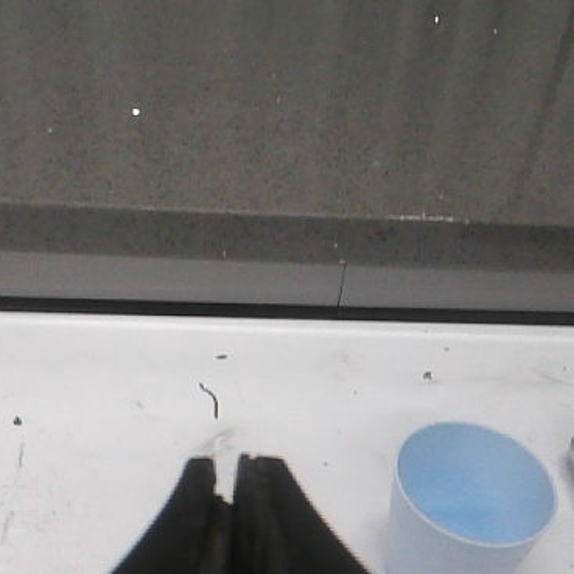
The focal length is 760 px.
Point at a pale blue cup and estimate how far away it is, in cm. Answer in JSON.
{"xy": [475, 498], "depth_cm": 41.3}
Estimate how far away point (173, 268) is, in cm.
55.6
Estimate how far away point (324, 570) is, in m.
0.085
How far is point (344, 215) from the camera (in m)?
0.521
